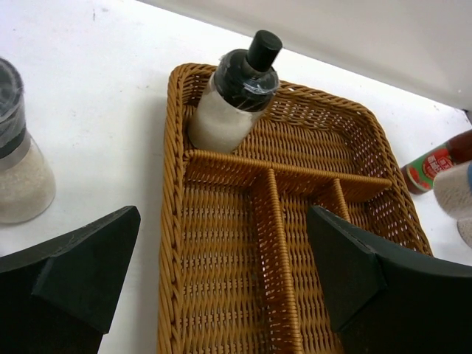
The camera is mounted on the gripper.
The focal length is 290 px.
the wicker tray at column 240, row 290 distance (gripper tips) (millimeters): 151
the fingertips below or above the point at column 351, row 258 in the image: above
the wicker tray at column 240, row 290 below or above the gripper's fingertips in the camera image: below
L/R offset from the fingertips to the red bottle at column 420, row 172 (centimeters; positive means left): -29.3
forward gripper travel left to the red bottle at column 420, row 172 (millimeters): 202
